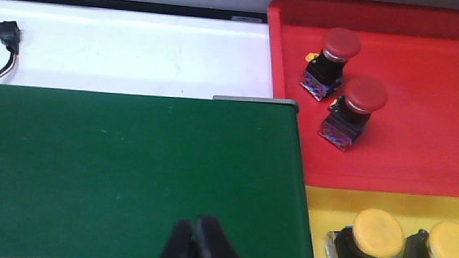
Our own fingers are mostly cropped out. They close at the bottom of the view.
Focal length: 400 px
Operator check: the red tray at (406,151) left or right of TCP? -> Right.
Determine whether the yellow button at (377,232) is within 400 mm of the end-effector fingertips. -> Yes.
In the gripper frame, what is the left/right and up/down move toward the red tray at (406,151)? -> Right: 216 mm and down: 89 mm.
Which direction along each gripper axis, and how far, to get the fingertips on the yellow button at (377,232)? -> Right: 132 mm, down: 98 mm and forward: 161 mm.
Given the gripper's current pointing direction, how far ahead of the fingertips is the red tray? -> Approximately 296 mm.
